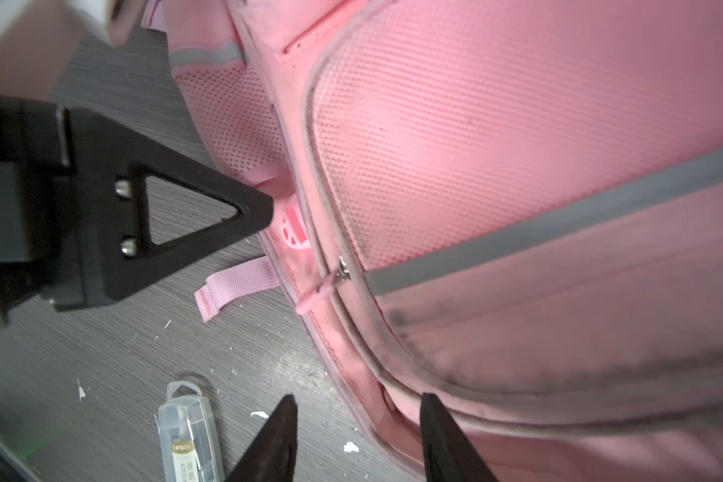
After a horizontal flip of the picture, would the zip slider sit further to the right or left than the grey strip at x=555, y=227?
right

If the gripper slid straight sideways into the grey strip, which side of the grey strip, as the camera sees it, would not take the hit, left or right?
right

